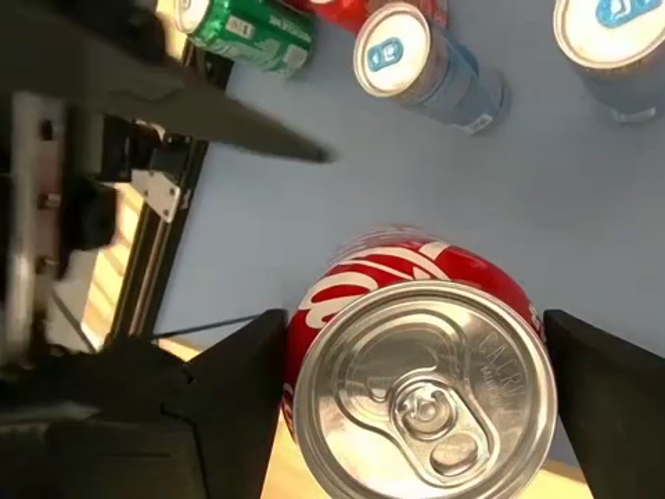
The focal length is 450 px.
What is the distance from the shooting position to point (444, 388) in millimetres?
89

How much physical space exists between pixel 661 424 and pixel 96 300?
0.764 m

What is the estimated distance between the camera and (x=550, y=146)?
0.343m

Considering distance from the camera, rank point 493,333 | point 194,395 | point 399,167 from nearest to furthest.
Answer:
1. point 194,395
2. point 493,333
3. point 399,167

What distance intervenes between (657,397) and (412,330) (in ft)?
0.143

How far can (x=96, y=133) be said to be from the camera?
170 mm

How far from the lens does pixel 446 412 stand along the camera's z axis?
3.48 inches

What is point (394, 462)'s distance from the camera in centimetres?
8.9

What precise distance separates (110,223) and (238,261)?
0.399 metres

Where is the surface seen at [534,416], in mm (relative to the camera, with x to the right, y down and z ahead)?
(40, 33, 85)

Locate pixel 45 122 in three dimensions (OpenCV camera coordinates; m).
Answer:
(-0.094, -0.042, 0.157)

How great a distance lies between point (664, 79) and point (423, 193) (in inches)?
8.31

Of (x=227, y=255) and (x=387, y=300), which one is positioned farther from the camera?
(x=227, y=255)

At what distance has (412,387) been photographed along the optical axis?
0.090m

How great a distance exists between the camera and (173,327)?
0.659m

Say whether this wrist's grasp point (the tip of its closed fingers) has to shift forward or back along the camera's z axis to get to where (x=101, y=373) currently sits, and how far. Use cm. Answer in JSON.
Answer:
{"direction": "forward", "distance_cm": 6.8}

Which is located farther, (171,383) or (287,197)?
(287,197)

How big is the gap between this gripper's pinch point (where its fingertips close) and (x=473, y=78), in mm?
244

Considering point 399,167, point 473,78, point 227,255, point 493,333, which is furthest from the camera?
point 227,255

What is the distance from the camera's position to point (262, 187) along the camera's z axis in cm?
55.1

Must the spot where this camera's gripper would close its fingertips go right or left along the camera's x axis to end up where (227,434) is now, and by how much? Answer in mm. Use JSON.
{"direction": "left", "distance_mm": 37}

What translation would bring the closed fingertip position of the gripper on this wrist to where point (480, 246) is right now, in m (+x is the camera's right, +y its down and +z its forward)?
(0.109, -0.023, 0.274)

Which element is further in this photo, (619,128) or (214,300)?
(214,300)

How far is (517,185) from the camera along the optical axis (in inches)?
14.21

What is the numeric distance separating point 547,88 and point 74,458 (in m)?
0.385

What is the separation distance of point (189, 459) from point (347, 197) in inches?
16.40

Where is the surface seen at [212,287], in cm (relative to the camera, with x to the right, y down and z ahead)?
(-15.7, 5.1, 61.2)
